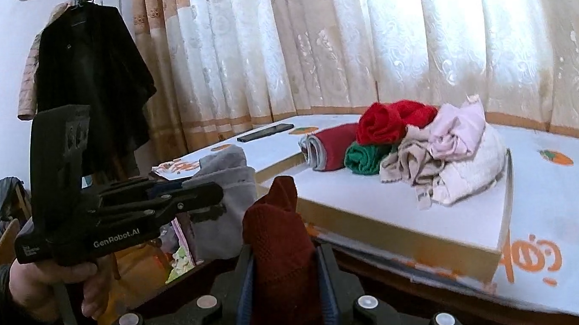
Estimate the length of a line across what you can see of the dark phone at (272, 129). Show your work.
Physical size ~ 16.9 cm
Edge pixels: (237, 140), (292, 124)
Size in the image = sqrt((292 - 237)**2 + (140 - 124)**2) = 57 px
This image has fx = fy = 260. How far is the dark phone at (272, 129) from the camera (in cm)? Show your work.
Depth = focal length * physical size / size in the image = 260 * 16.9 / 57 = 77.1 cm
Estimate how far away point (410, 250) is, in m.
0.179
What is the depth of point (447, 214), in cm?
22.8
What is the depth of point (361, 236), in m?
0.214
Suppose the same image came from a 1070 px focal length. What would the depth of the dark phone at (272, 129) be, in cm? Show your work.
Depth = focal length * physical size / size in the image = 1070 * 16.9 / 57 = 317.2 cm
